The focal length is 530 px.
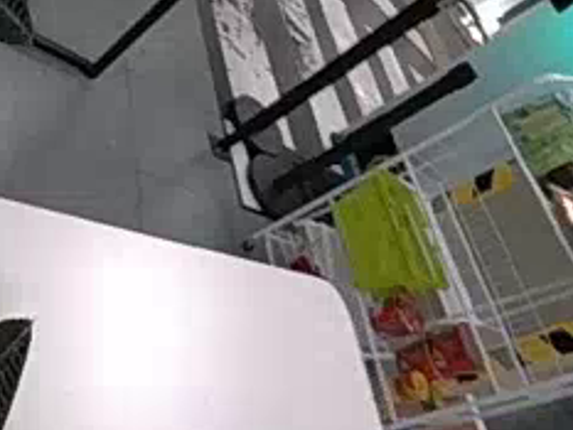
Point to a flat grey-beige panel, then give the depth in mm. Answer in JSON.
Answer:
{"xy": [505, 227], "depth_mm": 2103}

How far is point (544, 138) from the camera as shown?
142.9 centimetres

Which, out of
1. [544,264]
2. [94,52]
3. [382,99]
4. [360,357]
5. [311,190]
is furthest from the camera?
[382,99]

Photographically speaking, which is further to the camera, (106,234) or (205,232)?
(205,232)

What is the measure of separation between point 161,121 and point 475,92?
133.9 cm

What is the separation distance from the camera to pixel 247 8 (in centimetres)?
289.8

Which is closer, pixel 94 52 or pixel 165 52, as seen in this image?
pixel 94 52

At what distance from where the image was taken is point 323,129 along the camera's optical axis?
2.965 m

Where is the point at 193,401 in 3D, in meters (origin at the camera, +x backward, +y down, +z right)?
(-0.343, 0.119, -0.060)

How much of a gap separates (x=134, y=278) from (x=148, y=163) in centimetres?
139.2

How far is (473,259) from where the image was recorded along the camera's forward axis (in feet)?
6.927

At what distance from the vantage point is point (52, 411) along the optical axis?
0.876ft

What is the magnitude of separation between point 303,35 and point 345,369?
322.1 cm

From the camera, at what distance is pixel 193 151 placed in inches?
74.69

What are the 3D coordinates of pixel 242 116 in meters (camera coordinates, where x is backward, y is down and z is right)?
(-2.210, -0.415, -0.190)

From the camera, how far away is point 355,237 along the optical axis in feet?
5.229

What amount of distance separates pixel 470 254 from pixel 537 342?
0.384 metres

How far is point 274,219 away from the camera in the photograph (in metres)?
2.114
